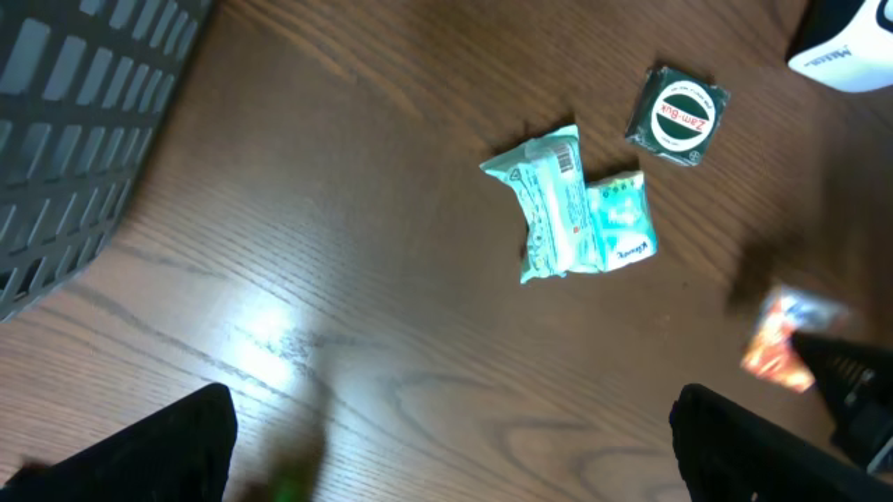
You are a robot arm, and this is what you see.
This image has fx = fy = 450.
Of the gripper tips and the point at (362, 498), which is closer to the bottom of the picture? the point at (362, 498)
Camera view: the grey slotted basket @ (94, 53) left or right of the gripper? left
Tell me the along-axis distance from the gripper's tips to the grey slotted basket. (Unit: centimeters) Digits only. 14.8
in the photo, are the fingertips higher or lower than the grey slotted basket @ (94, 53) lower
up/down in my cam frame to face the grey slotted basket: up
